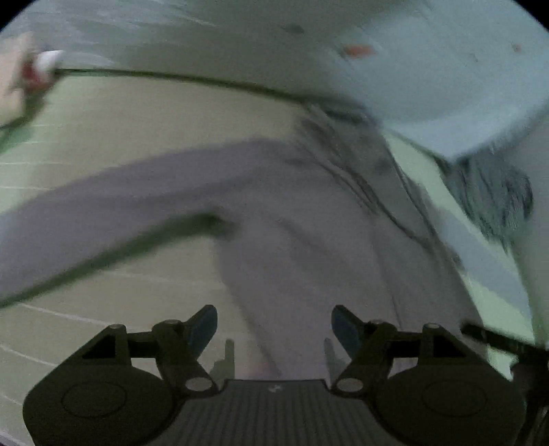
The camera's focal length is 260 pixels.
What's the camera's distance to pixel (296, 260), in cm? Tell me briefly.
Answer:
Pixel (296, 260) is at a depth of 27.7 cm.
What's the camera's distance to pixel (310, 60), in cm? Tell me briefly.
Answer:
Pixel (310, 60) is at a depth of 38.0 cm.
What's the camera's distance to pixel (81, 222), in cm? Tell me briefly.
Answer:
Pixel (81, 222) is at a depth of 21.0 cm.
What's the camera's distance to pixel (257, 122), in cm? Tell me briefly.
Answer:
Pixel (257, 122) is at a depth of 40.1 cm.
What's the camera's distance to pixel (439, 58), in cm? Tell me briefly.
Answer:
Pixel (439, 58) is at a depth of 34.9 cm.
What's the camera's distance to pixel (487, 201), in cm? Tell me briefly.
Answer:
Pixel (487, 201) is at a depth of 55.6 cm.
